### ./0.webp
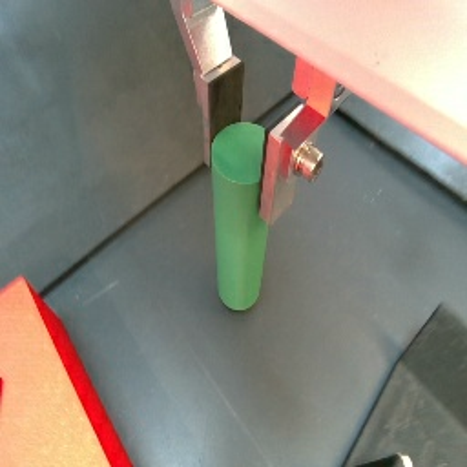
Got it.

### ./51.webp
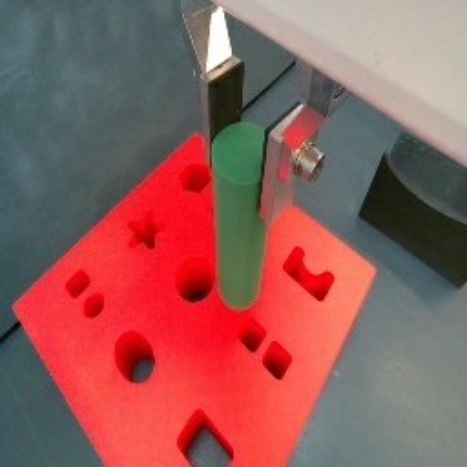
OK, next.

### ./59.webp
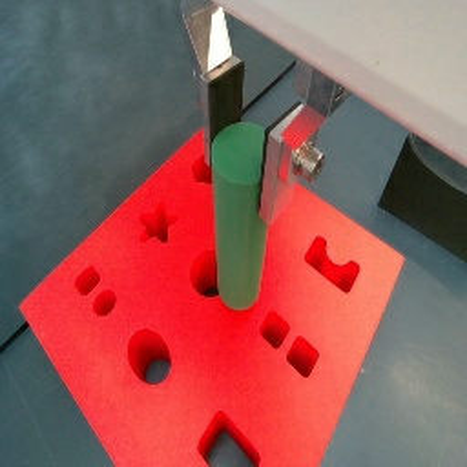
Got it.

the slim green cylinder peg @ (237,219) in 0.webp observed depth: 153 mm.
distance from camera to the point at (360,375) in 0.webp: 200 mm.
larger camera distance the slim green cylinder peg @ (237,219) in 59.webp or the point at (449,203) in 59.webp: The point at (449,203) in 59.webp.
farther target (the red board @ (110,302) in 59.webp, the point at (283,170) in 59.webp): The red board @ (110,302) in 59.webp.
